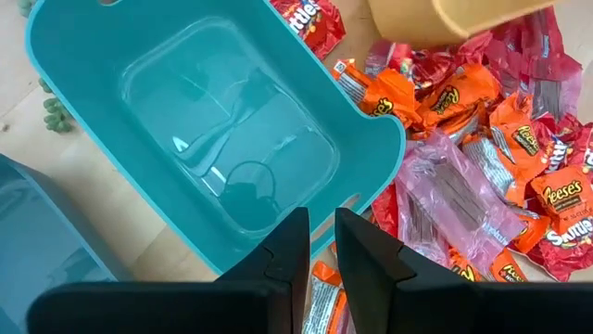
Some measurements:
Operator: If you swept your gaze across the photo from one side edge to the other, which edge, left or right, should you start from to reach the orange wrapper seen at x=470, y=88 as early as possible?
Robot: right
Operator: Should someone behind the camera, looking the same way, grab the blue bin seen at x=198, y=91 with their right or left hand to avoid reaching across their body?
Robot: left
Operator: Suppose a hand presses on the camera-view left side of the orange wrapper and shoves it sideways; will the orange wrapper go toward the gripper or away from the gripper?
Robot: away from the gripper
